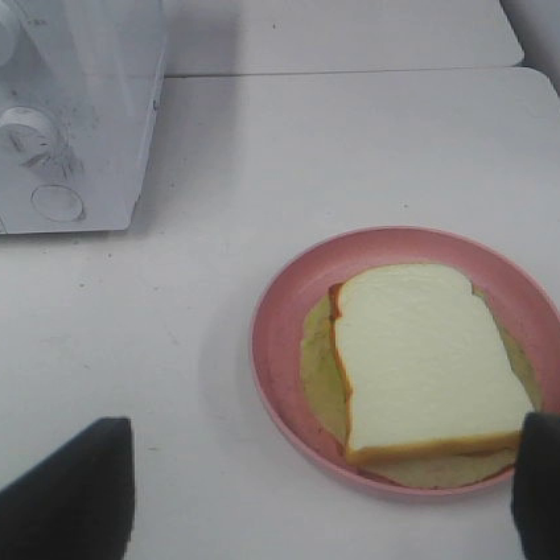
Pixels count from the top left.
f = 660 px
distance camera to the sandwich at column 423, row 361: 39 centimetres
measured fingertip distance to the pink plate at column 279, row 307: 33 centimetres
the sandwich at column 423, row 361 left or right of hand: Right
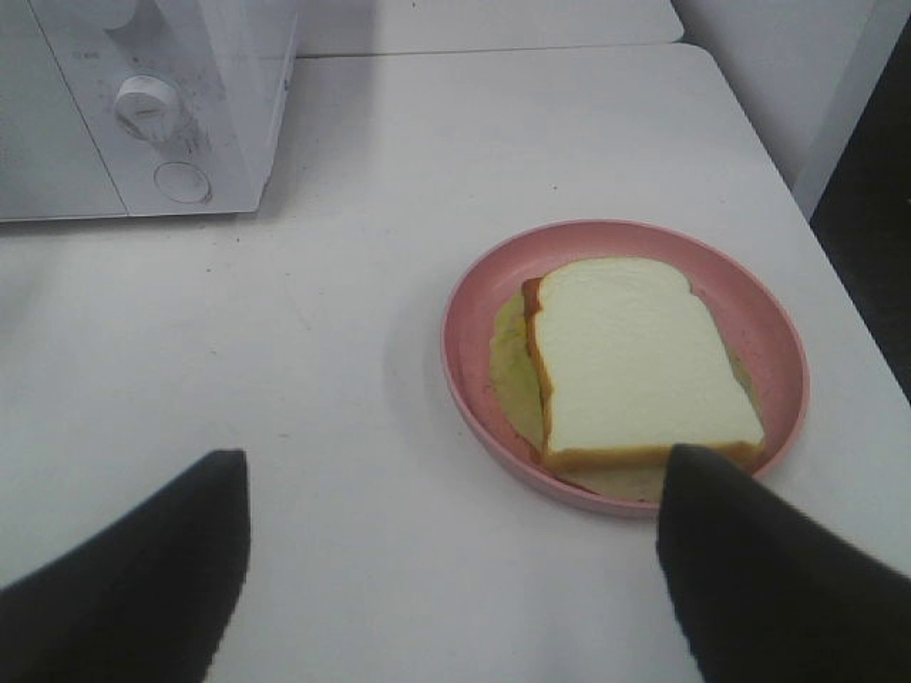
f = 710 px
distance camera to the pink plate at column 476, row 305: 45 centimetres
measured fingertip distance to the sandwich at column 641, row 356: 28 centimetres
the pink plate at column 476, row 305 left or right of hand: Right
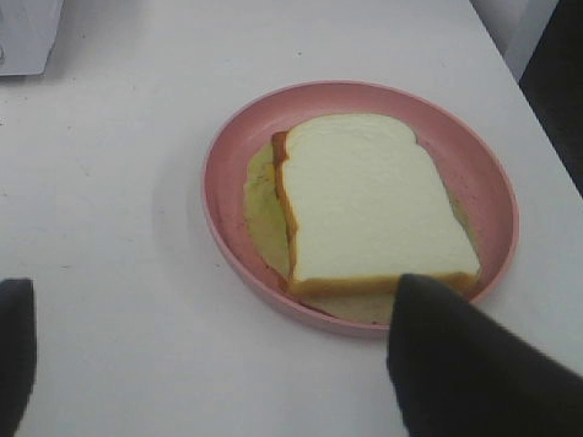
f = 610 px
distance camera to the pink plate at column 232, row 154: 45 centimetres
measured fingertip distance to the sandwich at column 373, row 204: 28 centimetres
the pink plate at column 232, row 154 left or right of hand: Right
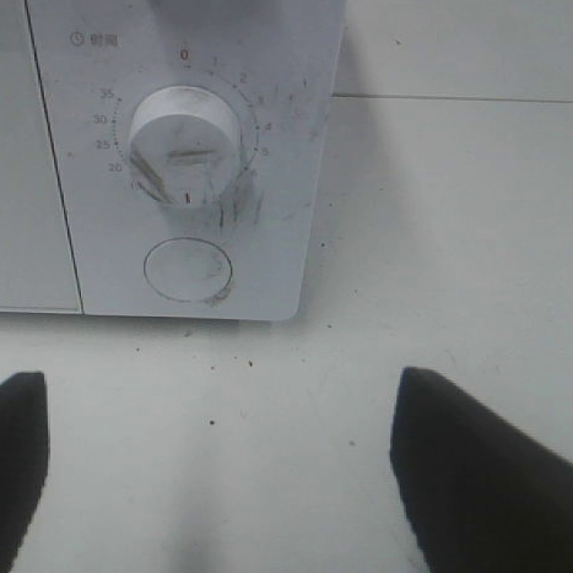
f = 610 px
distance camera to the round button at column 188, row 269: 25 centimetres
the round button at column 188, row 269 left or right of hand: Left
